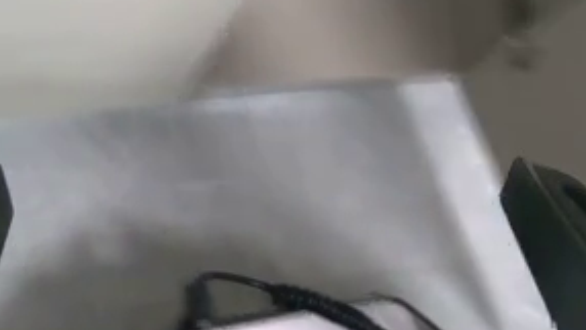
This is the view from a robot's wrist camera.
The camera depth at point (111, 113) is 0.838 meters.
Comparing point (548, 54) with point (261, 128), the nearer to the camera is point (548, 54).
Point (173, 259) appears at a camera distance of 0.821 meters.
In this photo, of point (15, 165) and point (275, 167), the one closer to the camera is point (15, 165).
